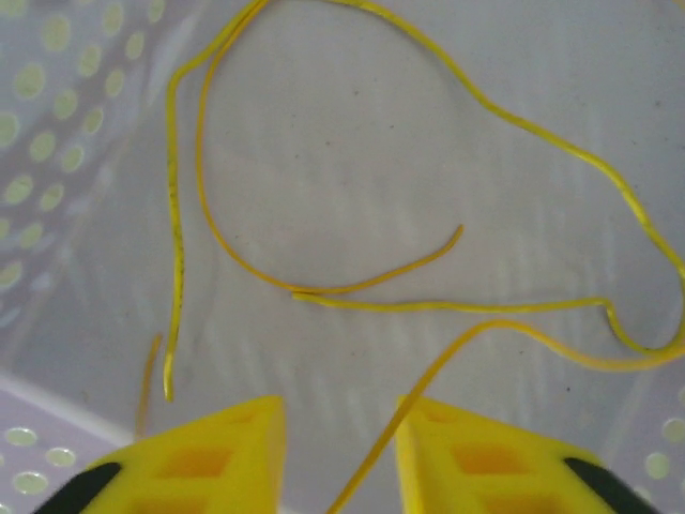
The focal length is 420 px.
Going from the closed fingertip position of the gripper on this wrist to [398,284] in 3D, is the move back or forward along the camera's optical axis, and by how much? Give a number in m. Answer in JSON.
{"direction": "forward", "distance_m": 0.075}

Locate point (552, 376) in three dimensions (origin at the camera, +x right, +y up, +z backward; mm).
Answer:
(90, -49, -173)

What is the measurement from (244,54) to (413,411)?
146 mm

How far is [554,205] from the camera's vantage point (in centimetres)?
17.2

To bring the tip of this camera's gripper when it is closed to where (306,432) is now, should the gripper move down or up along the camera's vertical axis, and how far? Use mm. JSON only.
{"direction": "down", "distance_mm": 34}

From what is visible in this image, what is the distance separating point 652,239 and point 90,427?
0.240m

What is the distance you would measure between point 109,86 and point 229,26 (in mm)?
53

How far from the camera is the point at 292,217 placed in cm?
16.5

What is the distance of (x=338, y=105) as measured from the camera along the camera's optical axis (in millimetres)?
166

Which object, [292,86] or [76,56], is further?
[292,86]

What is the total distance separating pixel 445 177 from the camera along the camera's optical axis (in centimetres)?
16.9

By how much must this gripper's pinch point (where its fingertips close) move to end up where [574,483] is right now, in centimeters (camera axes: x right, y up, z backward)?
(3.2, 0.4, 3.5)

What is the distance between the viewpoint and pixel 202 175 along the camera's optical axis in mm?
163

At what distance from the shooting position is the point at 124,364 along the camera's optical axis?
161mm

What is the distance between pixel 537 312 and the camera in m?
0.172

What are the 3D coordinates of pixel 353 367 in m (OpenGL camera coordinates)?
(0.007, -0.044, -0.167)

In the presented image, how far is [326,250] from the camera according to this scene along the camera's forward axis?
166mm

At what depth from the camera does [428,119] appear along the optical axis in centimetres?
16.8

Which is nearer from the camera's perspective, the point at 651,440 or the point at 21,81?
the point at 21,81

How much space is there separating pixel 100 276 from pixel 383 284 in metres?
0.110

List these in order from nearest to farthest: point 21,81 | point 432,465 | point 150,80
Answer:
1. point 432,465
2. point 21,81
3. point 150,80

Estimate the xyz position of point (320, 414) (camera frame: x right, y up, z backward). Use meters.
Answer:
(-0.006, -0.062, -0.167)

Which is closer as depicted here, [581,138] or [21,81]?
[21,81]

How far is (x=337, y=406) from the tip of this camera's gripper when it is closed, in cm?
7.8

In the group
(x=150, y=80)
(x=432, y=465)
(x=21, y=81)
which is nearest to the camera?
(x=432, y=465)

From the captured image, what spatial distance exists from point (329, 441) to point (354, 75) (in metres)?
0.146

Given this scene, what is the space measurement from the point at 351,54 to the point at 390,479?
17.1 cm
